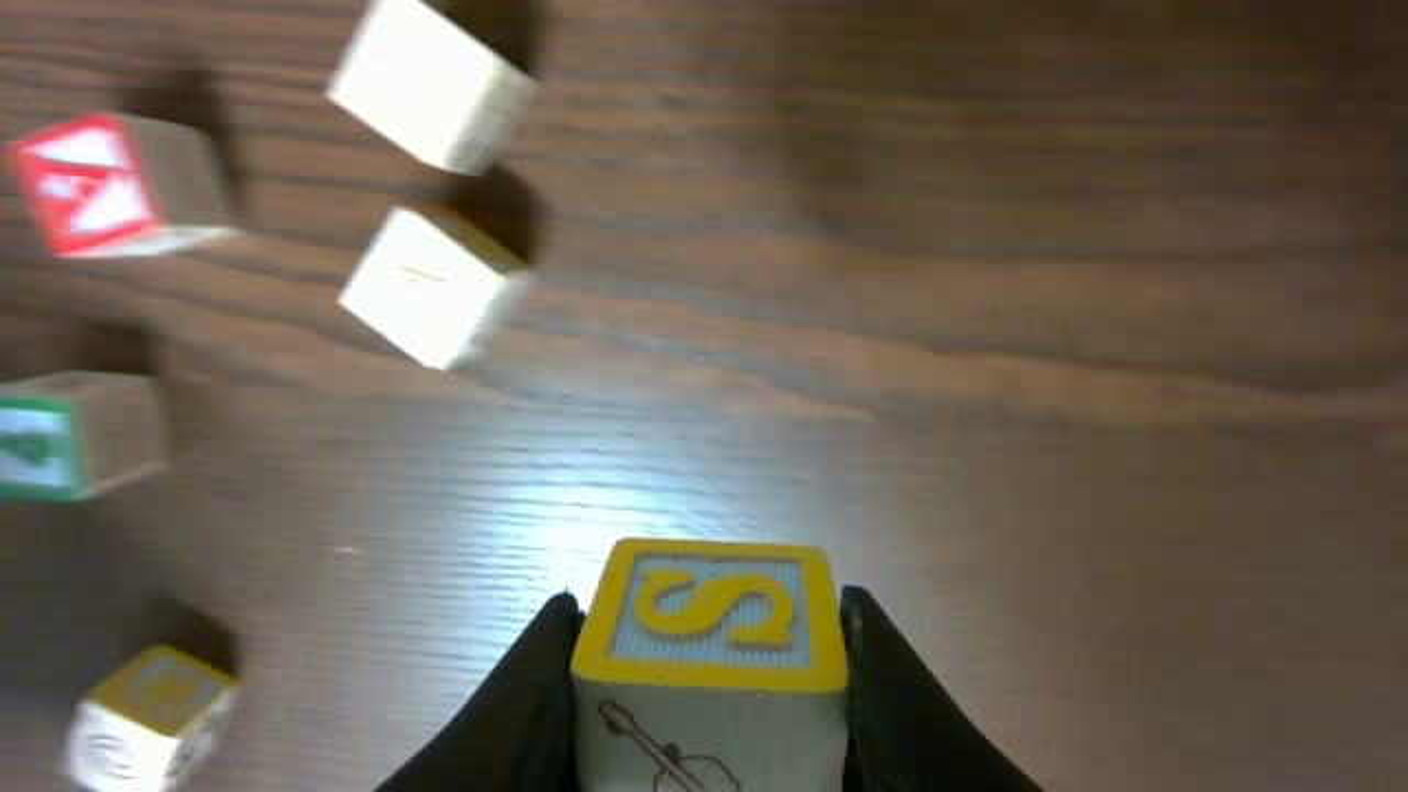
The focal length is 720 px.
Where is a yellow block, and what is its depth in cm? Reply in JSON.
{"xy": [711, 617], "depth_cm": 8.5}
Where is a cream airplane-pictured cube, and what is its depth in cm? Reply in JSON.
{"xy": [155, 713], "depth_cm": 22.0}
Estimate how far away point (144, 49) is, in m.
0.20
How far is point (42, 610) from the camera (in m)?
0.24
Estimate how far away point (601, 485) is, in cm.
21.8
